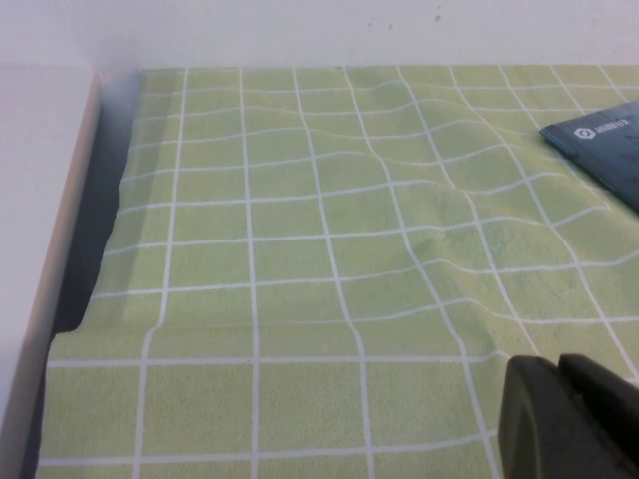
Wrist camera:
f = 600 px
(1) Tell me the distance from the viewpoint to point (406, 408).
Solution: 298 mm
(2) At what distance from the camera does the white block at (41, 230) appear?
Solution: 429 mm
(3) I need to know which of point (373, 38) and point (70, 163) is farther from the camera.
Solution: Point (373, 38)
